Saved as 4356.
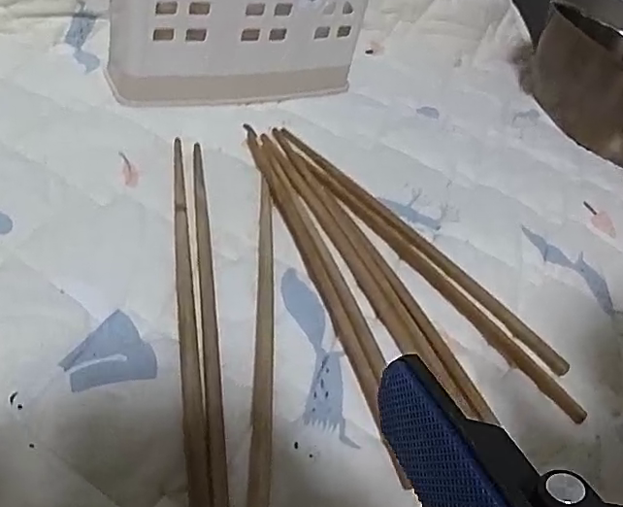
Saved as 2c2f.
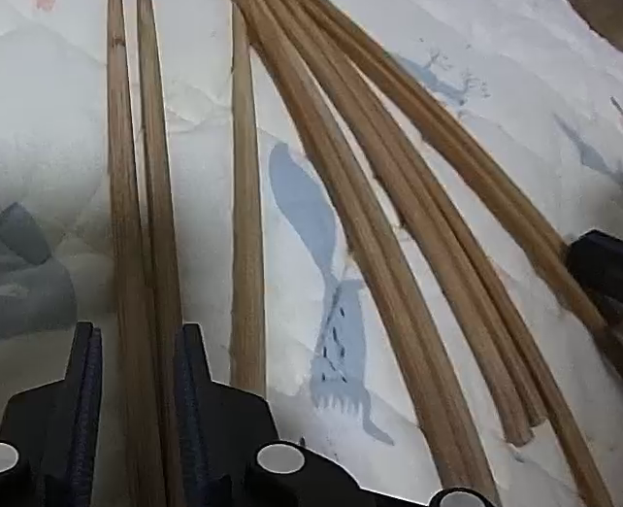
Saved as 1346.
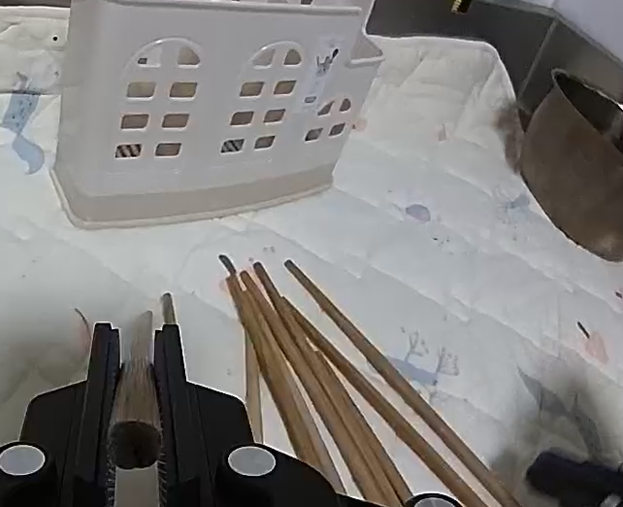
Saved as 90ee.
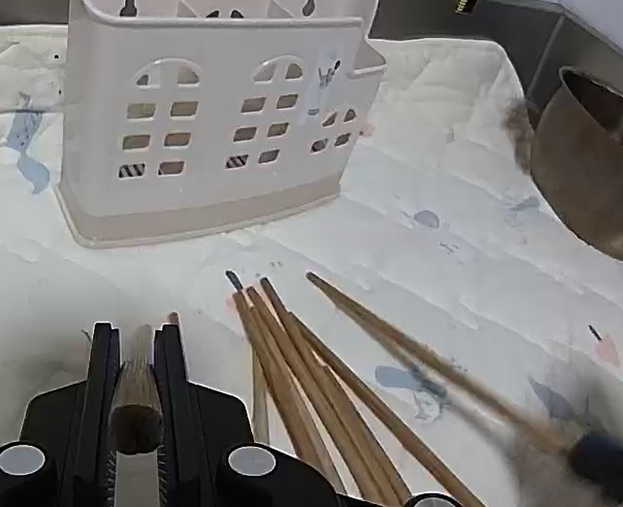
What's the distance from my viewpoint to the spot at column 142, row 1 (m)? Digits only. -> 0.290
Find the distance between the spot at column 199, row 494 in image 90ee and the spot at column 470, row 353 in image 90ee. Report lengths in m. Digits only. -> 0.308
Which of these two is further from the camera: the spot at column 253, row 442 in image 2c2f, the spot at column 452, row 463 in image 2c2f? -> spot at column 452, row 463 in image 2c2f
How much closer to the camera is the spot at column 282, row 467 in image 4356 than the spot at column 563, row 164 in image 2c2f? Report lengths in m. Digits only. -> 0.052
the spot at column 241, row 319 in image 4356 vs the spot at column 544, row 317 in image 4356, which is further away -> spot at column 544, row 317 in image 4356
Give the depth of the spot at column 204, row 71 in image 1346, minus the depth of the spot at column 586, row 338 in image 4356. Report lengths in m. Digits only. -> -0.052
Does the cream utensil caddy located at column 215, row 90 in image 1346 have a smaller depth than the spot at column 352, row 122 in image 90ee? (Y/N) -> Y
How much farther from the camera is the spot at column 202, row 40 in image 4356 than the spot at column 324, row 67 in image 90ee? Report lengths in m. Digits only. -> 0.060
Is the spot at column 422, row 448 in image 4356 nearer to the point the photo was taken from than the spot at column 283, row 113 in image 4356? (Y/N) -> Y
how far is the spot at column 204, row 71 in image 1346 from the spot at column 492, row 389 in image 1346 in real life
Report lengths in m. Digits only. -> 0.246
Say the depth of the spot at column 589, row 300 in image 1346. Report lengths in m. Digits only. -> 0.449
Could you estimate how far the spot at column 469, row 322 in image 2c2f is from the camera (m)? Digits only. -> 0.193
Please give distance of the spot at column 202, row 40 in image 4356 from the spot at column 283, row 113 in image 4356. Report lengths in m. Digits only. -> 0.080
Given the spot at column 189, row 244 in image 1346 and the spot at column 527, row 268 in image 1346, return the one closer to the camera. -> spot at column 189, row 244 in image 1346
